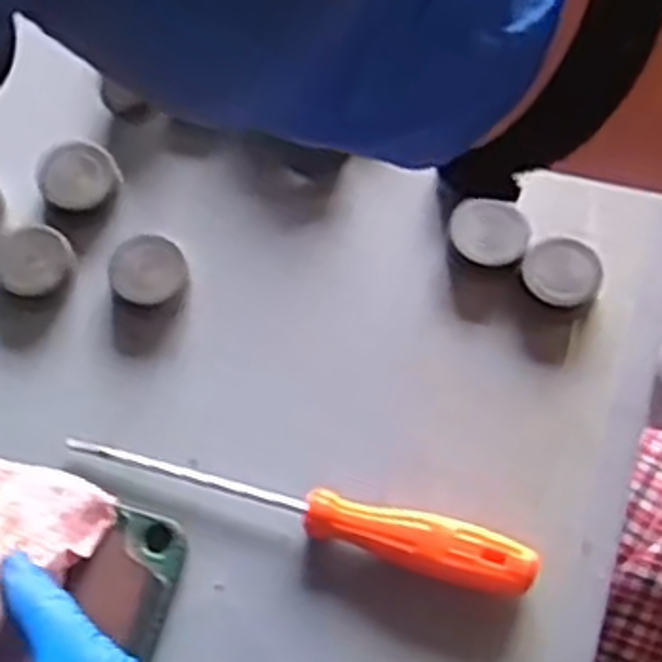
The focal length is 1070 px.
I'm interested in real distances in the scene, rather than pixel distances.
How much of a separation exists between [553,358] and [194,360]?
0.151 m

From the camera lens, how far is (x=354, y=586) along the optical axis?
1.339 feet

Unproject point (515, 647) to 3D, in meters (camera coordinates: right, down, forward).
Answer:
(0.071, 0.121, 0.398)

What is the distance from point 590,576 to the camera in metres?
0.419

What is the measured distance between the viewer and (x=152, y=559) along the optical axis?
0.404m

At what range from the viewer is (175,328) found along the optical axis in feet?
1.508

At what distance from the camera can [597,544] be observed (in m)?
0.426

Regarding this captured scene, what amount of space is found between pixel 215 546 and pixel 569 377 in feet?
0.533

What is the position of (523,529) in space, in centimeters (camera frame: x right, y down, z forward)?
(7.8, 8.1, 43.1)

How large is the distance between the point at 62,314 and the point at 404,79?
0.920 feet

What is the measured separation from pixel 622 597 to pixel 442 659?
0.106m

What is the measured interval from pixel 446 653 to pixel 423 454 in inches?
3.45

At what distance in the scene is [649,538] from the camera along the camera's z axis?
1.533ft

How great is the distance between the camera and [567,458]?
17.32 inches

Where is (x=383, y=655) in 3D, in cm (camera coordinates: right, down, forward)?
(2.0, 12.3, 39.6)

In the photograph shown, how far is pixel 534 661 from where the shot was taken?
396 millimetres

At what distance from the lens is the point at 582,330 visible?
1.515 ft
